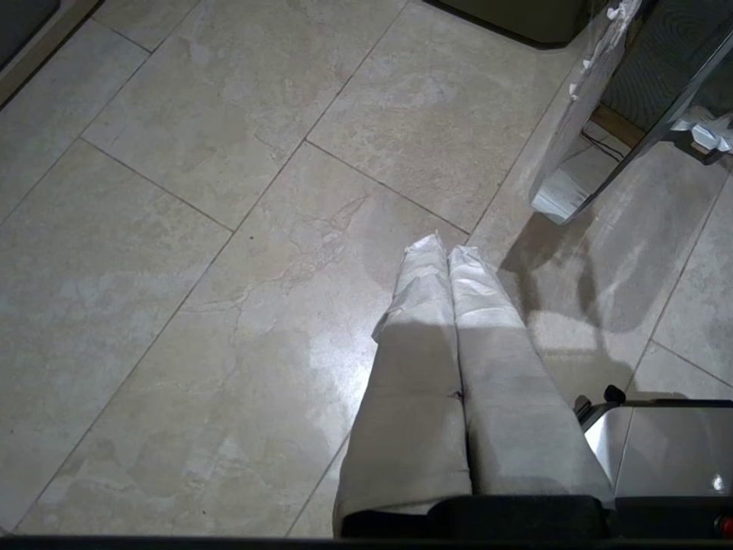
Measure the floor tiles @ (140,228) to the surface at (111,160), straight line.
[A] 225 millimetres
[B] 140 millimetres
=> B
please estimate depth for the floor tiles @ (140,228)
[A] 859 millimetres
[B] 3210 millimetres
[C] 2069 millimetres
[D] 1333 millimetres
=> A
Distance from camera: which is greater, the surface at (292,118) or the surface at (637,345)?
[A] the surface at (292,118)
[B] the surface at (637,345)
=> A
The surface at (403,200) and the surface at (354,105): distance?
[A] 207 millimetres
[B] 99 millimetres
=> A
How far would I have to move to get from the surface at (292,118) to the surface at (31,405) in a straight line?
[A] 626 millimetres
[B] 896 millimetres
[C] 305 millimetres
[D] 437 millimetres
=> A
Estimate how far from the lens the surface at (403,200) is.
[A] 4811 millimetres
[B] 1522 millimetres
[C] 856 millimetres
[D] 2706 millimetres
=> C
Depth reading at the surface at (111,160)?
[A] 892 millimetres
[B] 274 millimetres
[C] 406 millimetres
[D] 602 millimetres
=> A
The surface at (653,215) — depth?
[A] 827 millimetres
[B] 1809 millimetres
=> A
